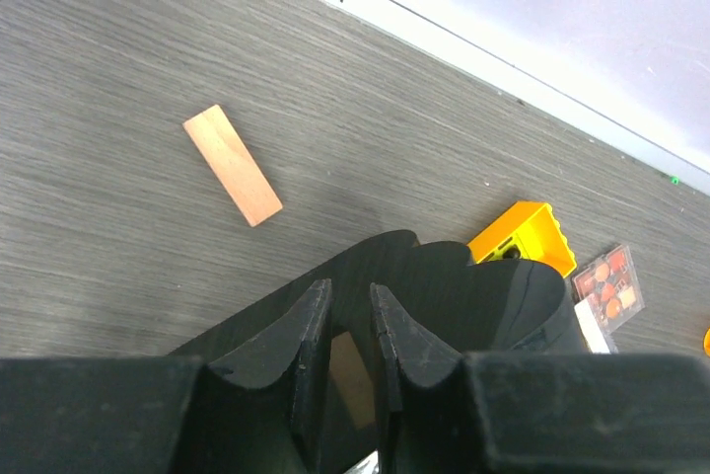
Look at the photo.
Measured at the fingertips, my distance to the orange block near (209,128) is 163 mm.
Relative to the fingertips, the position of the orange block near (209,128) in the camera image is higher.
